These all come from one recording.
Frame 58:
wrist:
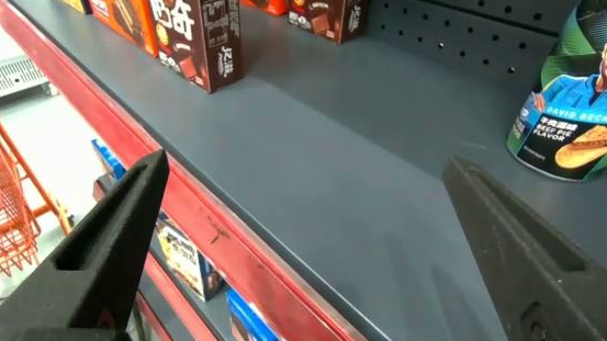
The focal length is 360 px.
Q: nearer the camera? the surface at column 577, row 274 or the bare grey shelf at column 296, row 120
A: the surface at column 577, row 274
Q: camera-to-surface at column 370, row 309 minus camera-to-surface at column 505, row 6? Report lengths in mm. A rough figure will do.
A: -142 mm
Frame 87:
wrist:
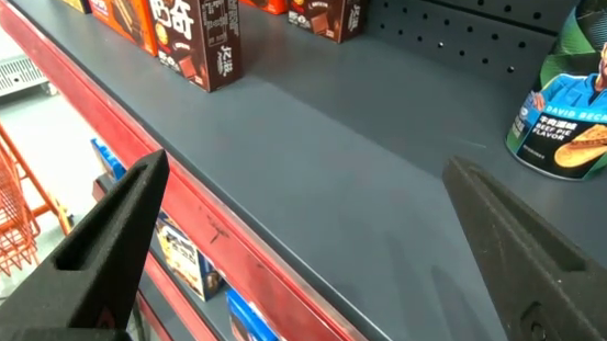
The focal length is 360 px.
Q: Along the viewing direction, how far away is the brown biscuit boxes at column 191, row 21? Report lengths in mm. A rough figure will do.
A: 319 mm
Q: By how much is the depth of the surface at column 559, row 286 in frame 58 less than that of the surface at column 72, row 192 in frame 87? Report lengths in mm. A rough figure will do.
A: 1470 mm
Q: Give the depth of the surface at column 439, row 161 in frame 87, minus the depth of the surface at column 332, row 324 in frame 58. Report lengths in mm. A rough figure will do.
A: 90 mm
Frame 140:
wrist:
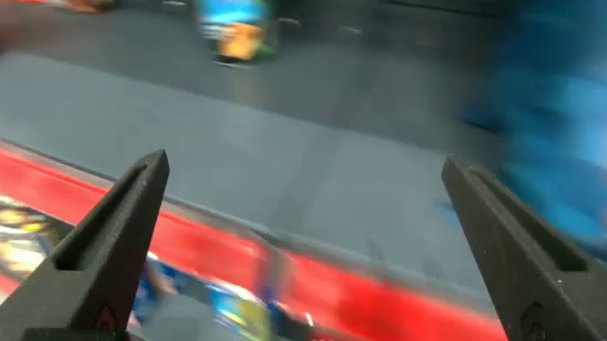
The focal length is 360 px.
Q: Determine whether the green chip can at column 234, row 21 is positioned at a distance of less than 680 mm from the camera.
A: yes
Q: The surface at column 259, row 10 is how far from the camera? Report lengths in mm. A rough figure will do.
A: 355 mm
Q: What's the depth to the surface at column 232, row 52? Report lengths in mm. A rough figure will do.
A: 382 mm
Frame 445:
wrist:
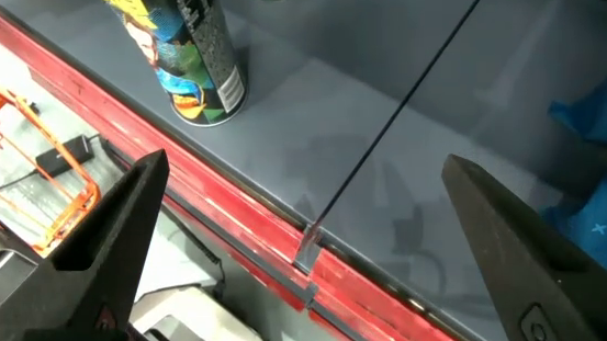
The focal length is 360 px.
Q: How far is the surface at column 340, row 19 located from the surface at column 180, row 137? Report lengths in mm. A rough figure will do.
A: 183 mm
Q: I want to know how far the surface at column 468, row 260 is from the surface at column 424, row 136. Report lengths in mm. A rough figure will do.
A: 98 mm
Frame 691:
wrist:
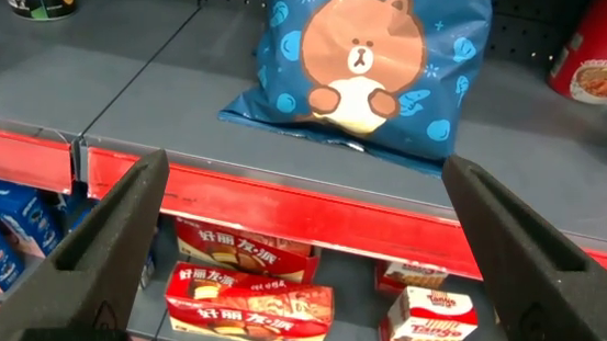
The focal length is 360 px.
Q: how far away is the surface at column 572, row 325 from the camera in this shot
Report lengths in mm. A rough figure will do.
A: 71 mm
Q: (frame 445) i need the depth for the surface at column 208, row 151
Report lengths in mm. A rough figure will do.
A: 288 mm
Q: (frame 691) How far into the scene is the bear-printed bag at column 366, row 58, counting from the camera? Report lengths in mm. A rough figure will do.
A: 263 mm
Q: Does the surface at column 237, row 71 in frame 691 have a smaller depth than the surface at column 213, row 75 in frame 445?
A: no
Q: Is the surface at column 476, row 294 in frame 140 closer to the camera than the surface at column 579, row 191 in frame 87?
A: yes
